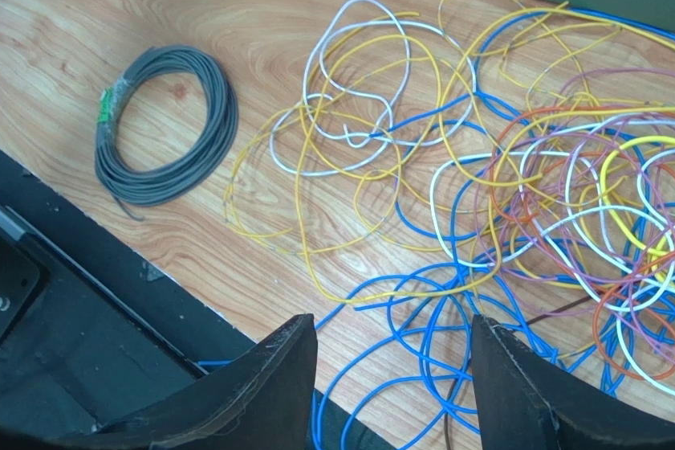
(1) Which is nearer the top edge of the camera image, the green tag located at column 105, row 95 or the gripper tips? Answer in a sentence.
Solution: The green tag located at column 105, row 95 is closer to the top edge than the gripper tips.
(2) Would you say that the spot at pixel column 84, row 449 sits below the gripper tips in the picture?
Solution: Yes.
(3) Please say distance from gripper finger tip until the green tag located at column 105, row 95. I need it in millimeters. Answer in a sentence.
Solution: From the end effector fingertips to the green tag located at column 105, row 95 it is 360 millimetres.
